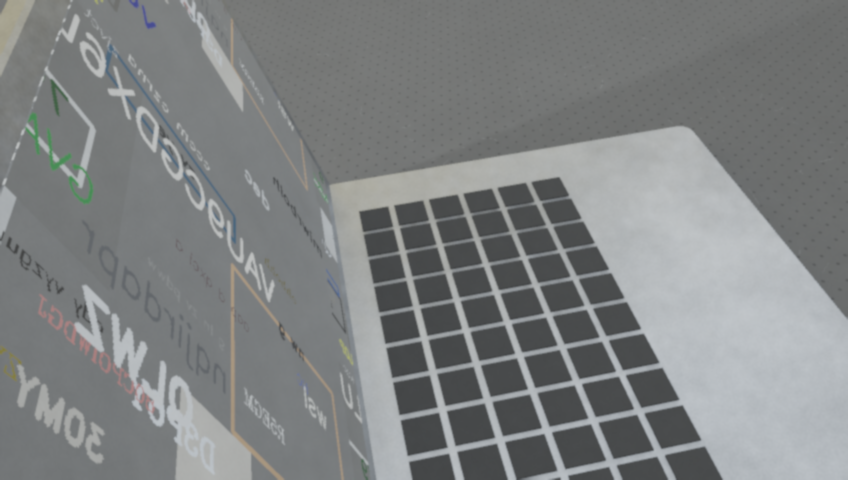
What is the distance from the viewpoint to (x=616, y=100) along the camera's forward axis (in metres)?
0.48

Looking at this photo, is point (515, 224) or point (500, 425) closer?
point (500, 425)

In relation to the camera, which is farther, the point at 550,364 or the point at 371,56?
the point at 371,56

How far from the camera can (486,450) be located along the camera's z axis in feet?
0.94

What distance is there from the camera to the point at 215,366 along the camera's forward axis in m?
0.18

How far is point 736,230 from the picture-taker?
36.7 centimetres

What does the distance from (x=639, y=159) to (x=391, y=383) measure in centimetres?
19.8

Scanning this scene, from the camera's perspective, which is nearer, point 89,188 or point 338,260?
point 89,188

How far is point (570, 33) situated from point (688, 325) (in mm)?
294

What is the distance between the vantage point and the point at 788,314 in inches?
12.85

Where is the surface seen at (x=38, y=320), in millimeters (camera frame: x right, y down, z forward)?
(-62, 13, 120)

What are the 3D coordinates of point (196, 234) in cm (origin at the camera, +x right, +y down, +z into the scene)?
(-6.1, -0.1, 19.9)

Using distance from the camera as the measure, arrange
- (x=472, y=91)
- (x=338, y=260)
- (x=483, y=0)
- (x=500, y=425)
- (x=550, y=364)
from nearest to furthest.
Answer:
1. (x=500, y=425)
2. (x=550, y=364)
3. (x=338, y=260)
4. (x=472, y=91)
5. (x=483, y=0)

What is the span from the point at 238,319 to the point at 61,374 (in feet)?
0.28

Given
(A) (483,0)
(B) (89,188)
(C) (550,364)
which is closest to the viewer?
(B) (89,188)

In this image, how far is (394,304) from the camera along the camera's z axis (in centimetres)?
34.4

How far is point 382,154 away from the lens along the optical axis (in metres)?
0.45

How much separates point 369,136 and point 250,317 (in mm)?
269

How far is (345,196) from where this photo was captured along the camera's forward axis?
1.333ft

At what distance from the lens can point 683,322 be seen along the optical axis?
32.7cm

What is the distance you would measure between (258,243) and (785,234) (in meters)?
0.28

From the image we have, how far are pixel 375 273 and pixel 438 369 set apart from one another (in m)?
0.07

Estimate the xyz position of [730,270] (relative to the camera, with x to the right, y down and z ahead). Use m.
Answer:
(0.144, 0.014, 0.348)
